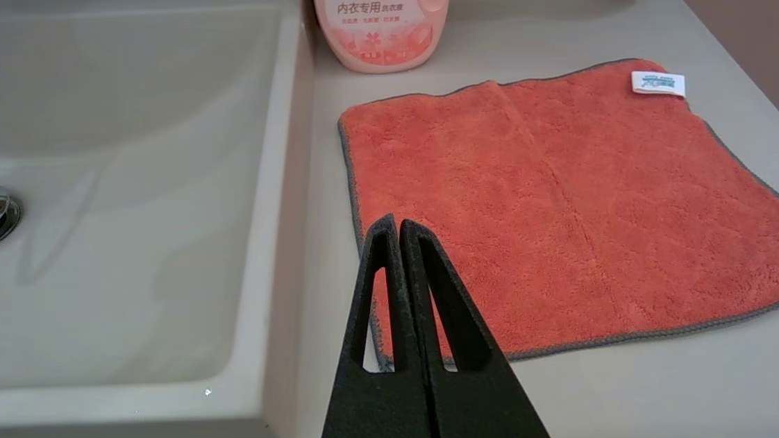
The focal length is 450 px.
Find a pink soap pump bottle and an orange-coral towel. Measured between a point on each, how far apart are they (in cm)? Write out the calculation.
Pink soap pump bottle: at (381, 31), depth: about 33.9 cm
Orange-coral towel: at (562, 209), depth: about 29.0 cm
Difference across the image: about 18.2 cm
Depth difference = 33.9 - 29.0 = 4.9 cm
Distance = sqrt(difference across the image^2 + depth difference^2) = sqrt(18.2^2 + 4.9^2) = 18.8 cm
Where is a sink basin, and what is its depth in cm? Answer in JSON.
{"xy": [97, 278], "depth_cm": 32.7}
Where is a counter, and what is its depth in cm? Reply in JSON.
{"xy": [652, 396], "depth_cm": 23.1}
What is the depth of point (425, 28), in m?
0.341
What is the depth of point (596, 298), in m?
0.258
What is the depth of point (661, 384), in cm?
23.4
